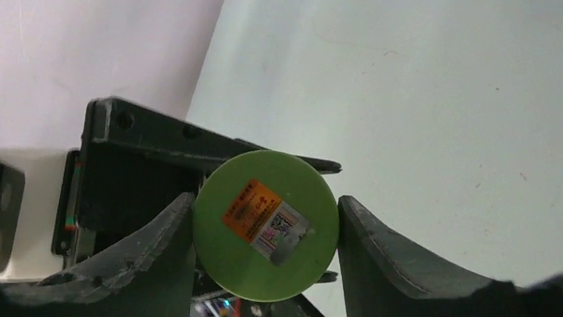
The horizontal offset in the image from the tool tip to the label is 0.003 metres to the left.
